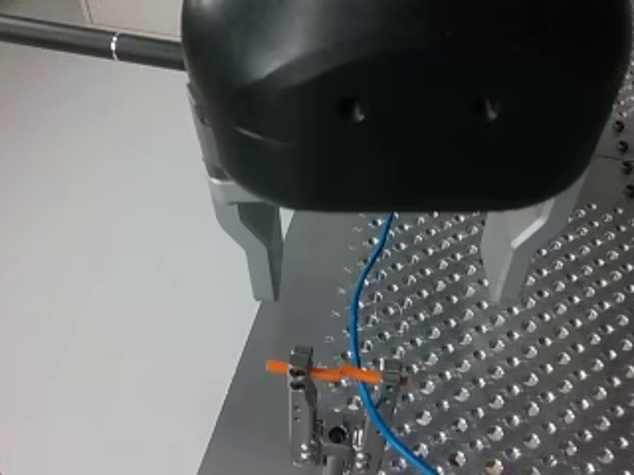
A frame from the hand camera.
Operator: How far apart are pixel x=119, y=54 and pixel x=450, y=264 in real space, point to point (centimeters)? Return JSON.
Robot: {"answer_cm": 45.2}
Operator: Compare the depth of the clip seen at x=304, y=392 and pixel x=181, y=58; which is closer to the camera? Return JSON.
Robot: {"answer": "clip seen at x=304, y=392"}
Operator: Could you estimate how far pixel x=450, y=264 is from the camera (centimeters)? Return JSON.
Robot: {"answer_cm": 41.6}
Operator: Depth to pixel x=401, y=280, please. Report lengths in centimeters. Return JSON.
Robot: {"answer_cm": 40.5}
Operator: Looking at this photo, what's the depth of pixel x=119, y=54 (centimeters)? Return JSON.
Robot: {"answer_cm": 67.0}
